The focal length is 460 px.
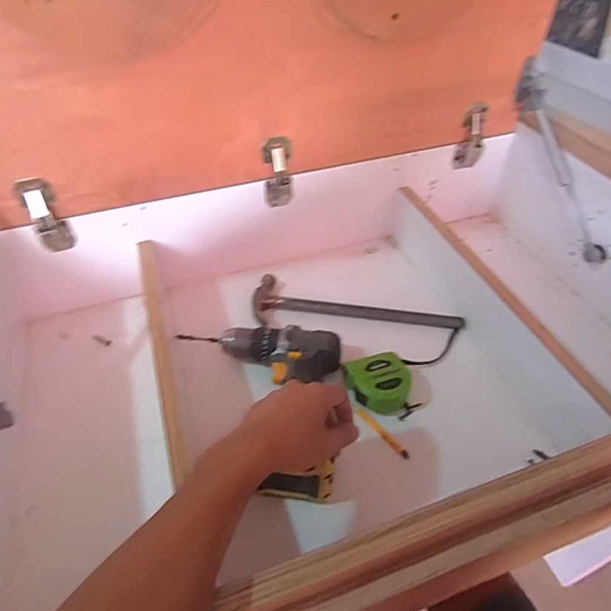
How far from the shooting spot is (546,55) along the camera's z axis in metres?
2.371

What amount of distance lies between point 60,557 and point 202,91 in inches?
22.36

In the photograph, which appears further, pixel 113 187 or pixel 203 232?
pixel 203 232

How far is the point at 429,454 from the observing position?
1.794 feet

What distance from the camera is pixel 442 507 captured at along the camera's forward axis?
349 mm

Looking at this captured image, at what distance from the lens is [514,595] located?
559 millimetres

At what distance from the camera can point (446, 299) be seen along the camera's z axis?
2.340ft

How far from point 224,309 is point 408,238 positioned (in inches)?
13.72

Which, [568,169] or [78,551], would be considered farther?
[568,169]

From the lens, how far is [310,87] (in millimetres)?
600

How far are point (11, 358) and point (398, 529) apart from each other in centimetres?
56.6

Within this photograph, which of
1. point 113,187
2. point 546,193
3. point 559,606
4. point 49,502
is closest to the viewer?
point 49,502

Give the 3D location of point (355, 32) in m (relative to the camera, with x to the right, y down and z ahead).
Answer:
(0.061, -0.335, 0.558)

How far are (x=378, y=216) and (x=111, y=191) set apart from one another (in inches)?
16.99

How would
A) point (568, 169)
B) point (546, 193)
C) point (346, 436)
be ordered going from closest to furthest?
point (346, 436) < point (568, 169) < point (546, 193)

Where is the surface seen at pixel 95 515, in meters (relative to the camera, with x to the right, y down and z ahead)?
(-0.269, 0.270, 0.584)

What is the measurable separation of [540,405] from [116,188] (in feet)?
2.011

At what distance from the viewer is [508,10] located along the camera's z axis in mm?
613

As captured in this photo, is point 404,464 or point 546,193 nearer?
point 404,464

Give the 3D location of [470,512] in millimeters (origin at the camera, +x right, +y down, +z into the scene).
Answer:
(127, 160, 353)

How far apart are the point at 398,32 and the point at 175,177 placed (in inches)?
13.49

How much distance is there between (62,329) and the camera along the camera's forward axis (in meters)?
0.679

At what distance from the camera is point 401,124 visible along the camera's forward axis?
68.3cm
